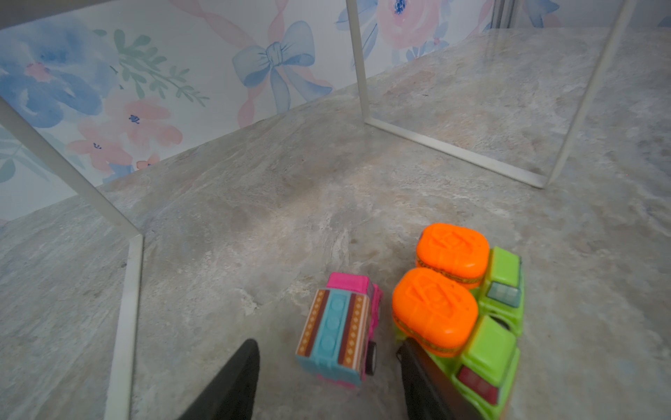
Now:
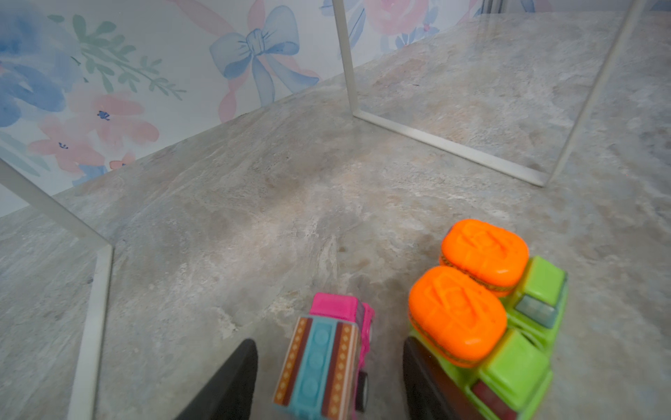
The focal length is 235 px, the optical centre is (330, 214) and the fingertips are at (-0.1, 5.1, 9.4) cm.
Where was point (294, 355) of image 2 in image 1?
[314, 318]
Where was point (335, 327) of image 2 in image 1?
[349, 297]
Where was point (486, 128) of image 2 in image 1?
[491, 135]
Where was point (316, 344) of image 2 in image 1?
[332, 310]
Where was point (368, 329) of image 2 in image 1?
[377, 307]
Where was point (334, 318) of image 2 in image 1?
[348, 290]
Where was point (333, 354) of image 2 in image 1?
[348, 318]
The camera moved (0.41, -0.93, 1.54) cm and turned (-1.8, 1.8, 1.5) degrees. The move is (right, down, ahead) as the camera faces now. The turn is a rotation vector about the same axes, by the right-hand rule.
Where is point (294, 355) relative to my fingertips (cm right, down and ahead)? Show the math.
Match in image 1: (314, 318)
Lens distortion: small
With the camera's turn undone = (314, 318) rotated by (1.8, -1.8, -1.5) degrees = (309, 310)
Disparity in y = 310 - 355 = -45 px
Pixels from centre = 310 - 214 = 96 px
Depth = (focal length * move down - pixels from centre * move ahead) / disparity = (235 * (-0.93) - 96 * 1.54) / (-45) = (-218.55 - 147.84) / (-45) = -366.39 / (-45) = 8.1 cm
Right of the camera ~ -1.2 cm
Down from the camera ~ 4.6 cm
From the fingertips = (right, down, depth) - fingertips = (-1.2, 4.6, 8.1) - (-0.1, 5.1, 9.4) = (-1.1, -0.5, -1.3) cm
Would closing now pinch that exact spot? maybe
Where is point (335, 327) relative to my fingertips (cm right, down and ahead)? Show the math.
Match in image 1: (349, 297)
Lens distortion: small
With the camera's turn undone = (349, 297) rotated by (1.8, -1.8, -1.5) degrees = (343, 288)
Disparity in y = 288 - 327 = -39 px
Pixels from centre = 288 - 214 = 74 px
Depth = (focal length * move down - pixels from centre * move ahead) / disparity = (235 * (-0.93) - 74 * 1.54) / (-39) = (-218.55 - 113.96) / (-39) = -332.51 / (-39) = 8.5 cm
Right of the camera ~ 0.2 cm
Down from the camera ~ 3.8 cm
From the fingertips = (right, down, depth) - fingertips = (0.2, 3.8, 8.5) - (-0.1, 5.1, 9.4) = (0.3, -1.3, -0.9) cm
Would closing now pinch that exact spot? maybe
